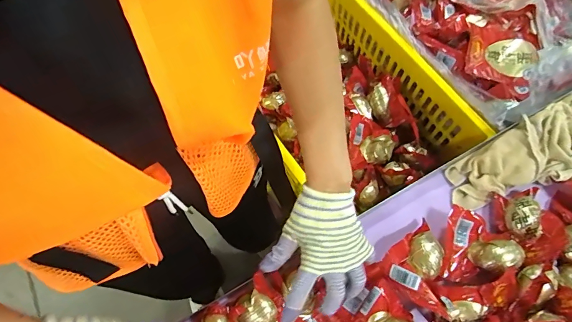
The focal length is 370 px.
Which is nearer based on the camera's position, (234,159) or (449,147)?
(234,159)

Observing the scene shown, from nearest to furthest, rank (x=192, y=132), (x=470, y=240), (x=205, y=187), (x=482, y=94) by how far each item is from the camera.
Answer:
1. (x=192, y=132)
2. (x=205, y=187)
3. (x=470, y=240)
4. (x=482, y=94)

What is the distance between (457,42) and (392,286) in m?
0.433

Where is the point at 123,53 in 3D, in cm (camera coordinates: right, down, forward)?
(-8.2, -5.4, 19.2)

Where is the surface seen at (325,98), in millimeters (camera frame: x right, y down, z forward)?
(41, -65, 384)

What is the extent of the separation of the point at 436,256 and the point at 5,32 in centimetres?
45.7

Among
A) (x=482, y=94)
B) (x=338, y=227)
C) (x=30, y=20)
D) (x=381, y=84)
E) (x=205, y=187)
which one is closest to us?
(x=30, y=20)

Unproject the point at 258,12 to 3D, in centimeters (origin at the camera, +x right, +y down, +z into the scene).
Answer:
(-1.7, -9.7, 24.5)

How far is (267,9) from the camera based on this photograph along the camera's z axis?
0.807 ft

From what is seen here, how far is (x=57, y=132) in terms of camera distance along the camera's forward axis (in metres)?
0.169

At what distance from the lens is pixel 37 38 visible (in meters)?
0.172

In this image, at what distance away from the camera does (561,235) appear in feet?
1.509

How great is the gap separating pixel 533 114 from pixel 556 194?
4.72 inches

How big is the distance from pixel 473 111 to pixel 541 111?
92 mm

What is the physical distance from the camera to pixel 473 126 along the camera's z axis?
0.590 metres

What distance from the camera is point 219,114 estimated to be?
25.0 centimetres

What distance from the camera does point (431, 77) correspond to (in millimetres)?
619

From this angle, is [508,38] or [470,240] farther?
[508,38]

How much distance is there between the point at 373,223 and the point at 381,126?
0.702 feet

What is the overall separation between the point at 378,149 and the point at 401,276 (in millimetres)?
254

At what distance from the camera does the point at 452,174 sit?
53.5 centimetres

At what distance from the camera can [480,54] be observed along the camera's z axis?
619 mm

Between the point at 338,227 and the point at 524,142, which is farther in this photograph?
the point at 524,142
